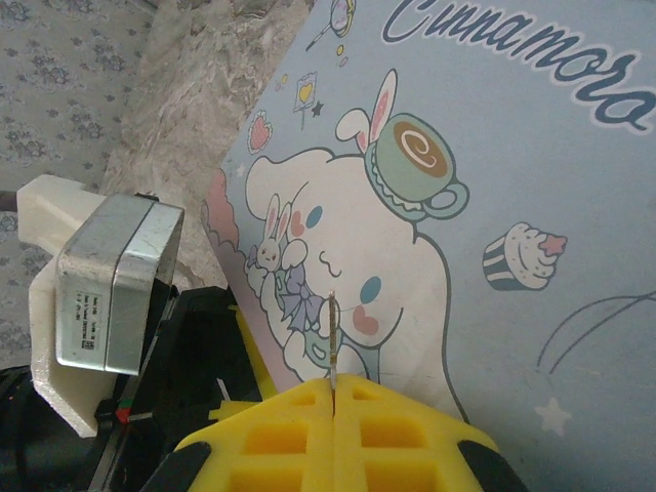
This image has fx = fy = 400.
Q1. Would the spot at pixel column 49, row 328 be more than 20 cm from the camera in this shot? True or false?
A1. false

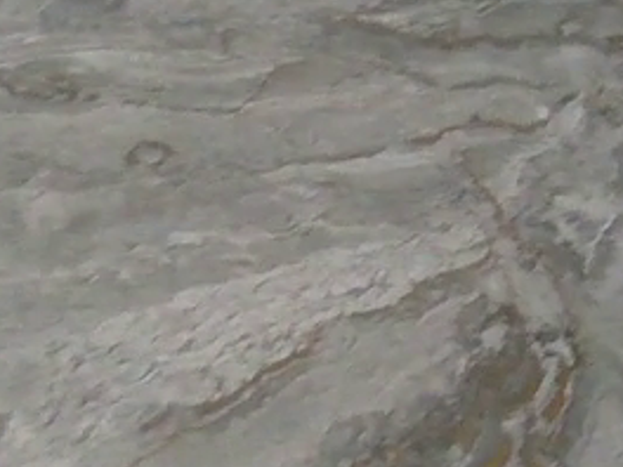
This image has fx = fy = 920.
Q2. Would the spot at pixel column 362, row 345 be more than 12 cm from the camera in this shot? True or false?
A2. true

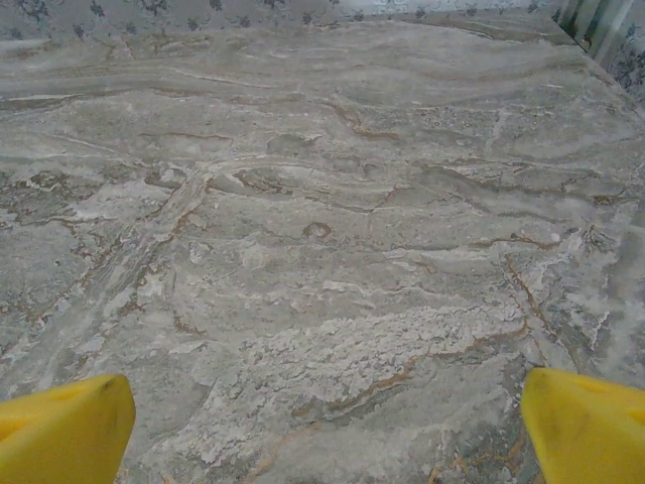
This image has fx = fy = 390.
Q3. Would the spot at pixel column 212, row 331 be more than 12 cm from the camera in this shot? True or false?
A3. true

